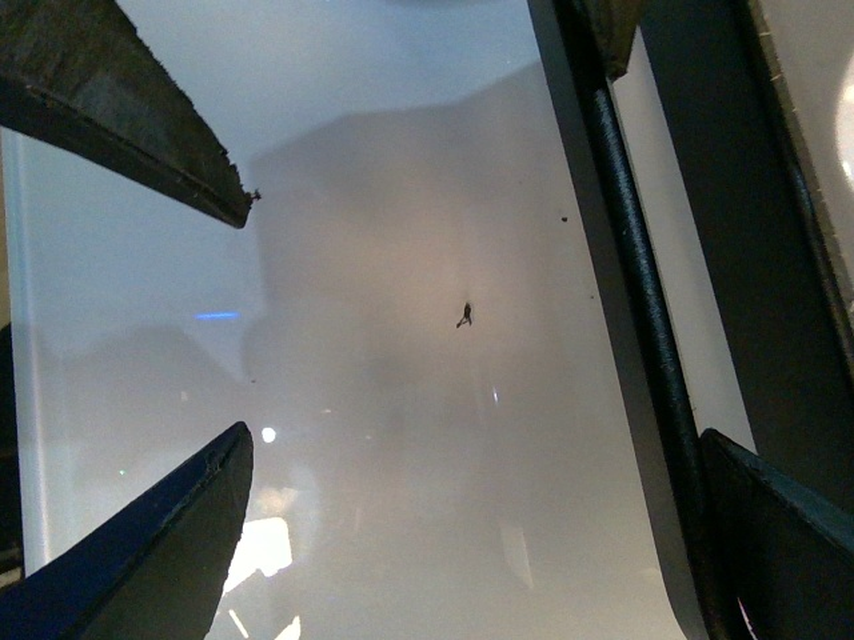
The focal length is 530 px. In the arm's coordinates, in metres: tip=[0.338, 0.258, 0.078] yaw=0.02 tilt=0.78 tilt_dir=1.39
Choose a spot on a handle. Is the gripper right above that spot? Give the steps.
Handle: at (641, 267)
Where the gripper would land: (374, 448)
Gap right in the picture ~ 0.025 m
Gap up in the picture ~ 0.031 m
Picture right, in the arm's axes = (cos(yaw), sin(yaw)) = (cos(0.02), sin(0.02)) = (1.000, 0.020)
Picture up, in the arm's axes = (-sin(yaw), cos(yaw)) = (-0.020, 1.000)
Move = gap right * picture right + gap up * picture up = 0.025 * (1.000, 0.020) + 0.031 * (-0.020, 1.000) = (0.024, 0.032) m
Target = tip + move = (0.338, 0.258) + (0.024, 0.032) = (0.362, 0.290) m
Length of the move = sqrt(0.024**2 + 0.032**2) = 0.040 m
Lined up (within 0.02 m)? 0.040 >= 0.02, so no
